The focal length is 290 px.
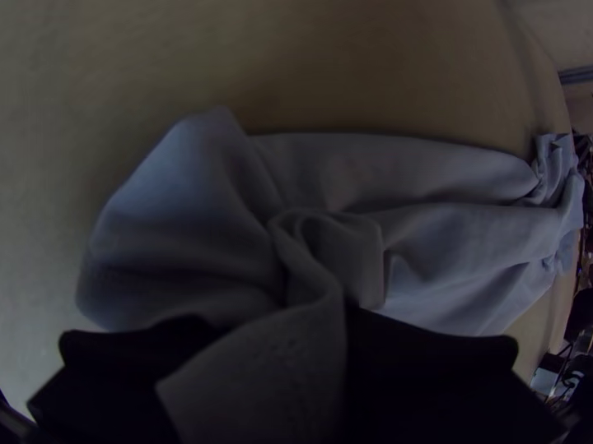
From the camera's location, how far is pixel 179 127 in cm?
8.3

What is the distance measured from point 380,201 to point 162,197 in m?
0.092

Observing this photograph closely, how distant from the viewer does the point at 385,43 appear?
148mm

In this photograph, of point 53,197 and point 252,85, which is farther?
point 252,85

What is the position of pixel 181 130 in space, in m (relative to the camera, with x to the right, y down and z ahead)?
(-0.037, -0.030, 0.083)

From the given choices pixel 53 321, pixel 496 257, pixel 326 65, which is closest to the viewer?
pixel 53 321

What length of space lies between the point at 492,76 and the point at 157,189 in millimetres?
311

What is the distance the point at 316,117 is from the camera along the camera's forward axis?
0.411 ft

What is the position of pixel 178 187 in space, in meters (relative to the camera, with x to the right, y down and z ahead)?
(-0.038, -0.012, 0.087)

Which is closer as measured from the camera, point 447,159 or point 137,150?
point 137,150

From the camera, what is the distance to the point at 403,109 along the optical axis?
151mm

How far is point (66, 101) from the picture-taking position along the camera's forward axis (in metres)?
0.078

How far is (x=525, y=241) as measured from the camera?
0.163 metres

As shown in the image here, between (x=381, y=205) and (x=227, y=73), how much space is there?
0.090 m

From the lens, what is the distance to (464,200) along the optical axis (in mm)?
157

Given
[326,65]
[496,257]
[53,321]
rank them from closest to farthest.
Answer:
[53,321] < [326,65] < [496,257]

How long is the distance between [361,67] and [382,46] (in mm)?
30

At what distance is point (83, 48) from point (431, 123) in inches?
7.74

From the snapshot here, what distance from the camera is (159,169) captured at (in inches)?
3.34

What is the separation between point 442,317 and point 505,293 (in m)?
0.069

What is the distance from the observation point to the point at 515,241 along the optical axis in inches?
6.26

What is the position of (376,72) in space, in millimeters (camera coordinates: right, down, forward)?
(47, -86, 143)

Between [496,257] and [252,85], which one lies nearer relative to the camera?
[252,85]
